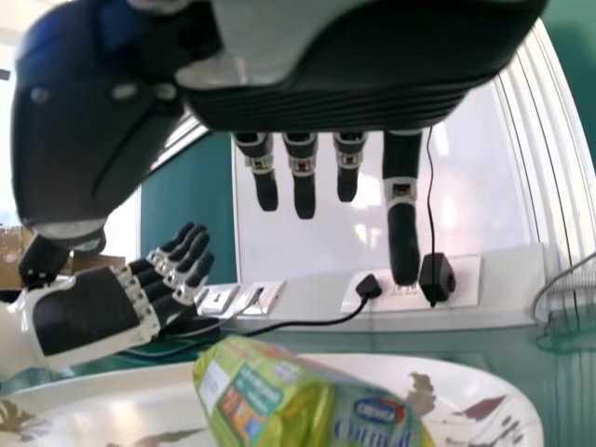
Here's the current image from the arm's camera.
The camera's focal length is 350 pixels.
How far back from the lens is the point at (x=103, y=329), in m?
Approx. 0.198 metres.
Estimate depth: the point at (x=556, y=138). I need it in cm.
Approx. 44.6 centimetres.
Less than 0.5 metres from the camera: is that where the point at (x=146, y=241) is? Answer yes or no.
No.
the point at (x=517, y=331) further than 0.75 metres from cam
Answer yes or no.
No.
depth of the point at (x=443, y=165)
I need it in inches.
Approx. 22.2 inches.
